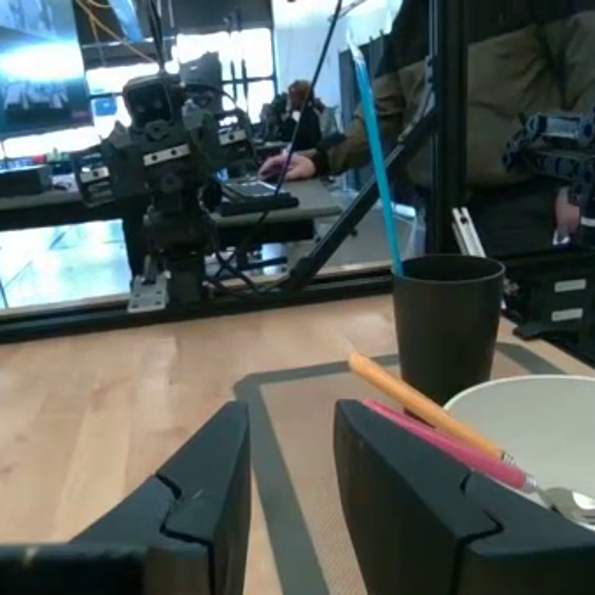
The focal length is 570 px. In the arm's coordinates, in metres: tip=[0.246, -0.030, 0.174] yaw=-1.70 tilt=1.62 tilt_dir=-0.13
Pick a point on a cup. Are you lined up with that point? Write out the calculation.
Cup: at (448, 286)
Where the gripper would land, going straight down: below the picture
Gap right in the picture ≈ 0.124 m
Gap up in the picture ≈ 0.263 m
Picture right, in the arm's axes = (cos(yaw), sin(yaw)) = (cos(-1.70), sin(-1.70)) = (-0.129, -0.992)
Picture up, in the arm's axes = (-sin(yaw), cos(yaw)) = (0.992, -0.129)
Move = gap right × picture right + gap up × picture up = 0.124 × (-0.129, -0.992) + 0.263 × (0.992, -0.129) = (0.245, -0.157) m
New position = tip + move = (0.246, -0.030) + (0.245, -0.157) = (0.491, -0.187) m
Length of the move = √(0.245² + (-0.157)²) = 0.291 m
Lined up (within 0.02 m)? 0.291 ≥ 0.02, so no
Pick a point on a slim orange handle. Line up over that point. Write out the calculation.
Slim orange handle: at (366, 368)
Where the gripper would land, going straight down: below the picture
Gap right in the picture ≈ 0.053 m
Gap up in the picture ≈ 0.187 m
Picture right, in the arm's axes = (cos(yaw), sin(yaw)) = (cos(-1.70), sin(-1.70)) = (-0.129, -0.992)
Picture up, in the arm's axes = (-sin(yaw), cos(yaw)) = (0.992, -0.129)
Move = gap right × picture right + gap up × picture up = 0.053 × (-0.129, -0.992) + 0.187 × (0.992, -0.129) = (0.179, -0.077) m
New position = tip + move = (0.246, -0.030) + (0.179, -0.077) = (0.425, -0.107) m
Length of the move = √(0.179² + (-0.077)²) = 0.195 m
Lined up before moving (within 0.02 m)? 0.195 ≥ 0.02, so no
